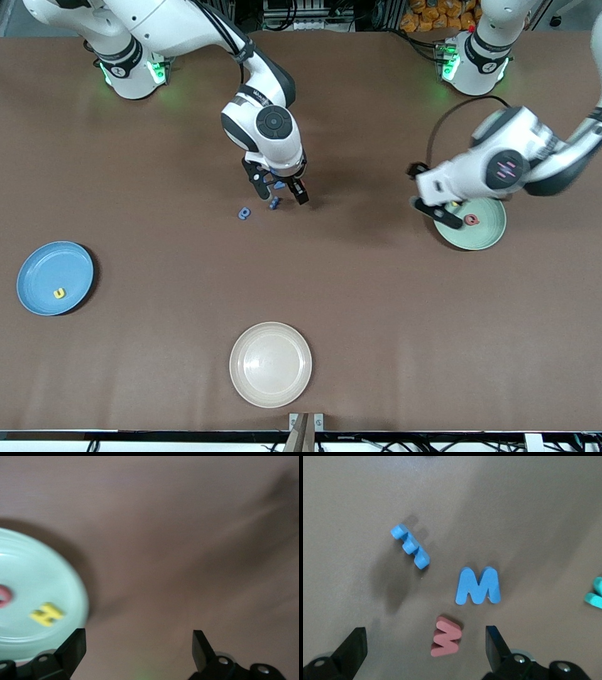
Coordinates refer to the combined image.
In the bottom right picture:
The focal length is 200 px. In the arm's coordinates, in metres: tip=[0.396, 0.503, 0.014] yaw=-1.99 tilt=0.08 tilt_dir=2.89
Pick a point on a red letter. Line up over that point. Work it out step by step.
Red letter: pixel (446, 637)
Going straight down, the gripper lands at: (427, 618)
Error right in the image ≈ 0.017 m
Error up in the image ≈ -0.014 m
Image right, in the arm's axes = (cos(yaw), sin(yaw)) = (cos(-1.99), sin(-1.99)) = (-0.407, -0.913)
Image up, in the arm's axes = (-sin(yaw), cos(yaw)) = (0.913, -0.407)
Move = error right × image right + error up × image up = 0.017 × (-0.407, -0.913) + (-0.014) × (0.913, -0.407) = (-0.020, -0.010) m
Target = tip + move = (0.396, 0.503) + (-0.020, -0.010) = (0.376, 0.493) m
Length of the move = √((-0.020)² + (-0.010)²) = 0.022 m
Lined up before moving (within 0.02 m)? 0.022 ≥ 0.02, so no
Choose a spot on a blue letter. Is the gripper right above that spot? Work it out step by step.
Blue letter: pixel (410, 546)
Going straight down, the gripper lands at: (427, 618)
Error right in the image ≈ -0.010 m
Error up in the image ≈ 0.069 m
Image right, in the arm's axes = (cos(yaw), sin(yaw)) = (cos(-1.99), sin(-1.99)) = (-0.407, -0.913)
Image up, in the arm's axes = (-sin(yaw), cos(yaw)) = (0.913, -0.407)
Move = error right × image right + error up × image up = -0.010 × (-0.407, -0.913) + 0.069 × (0.913, -0.407) = (0.067, -0.019) m
Target = tip + move = (0.396, 0.503) + (0.067, -0.019) = (0.463, 0.484) m
Length of the move = √(0.067² + (-0.019)²) = 0.070 m
Lined up (within 0.02 m)? 0.070 ≥ 0.02, so no
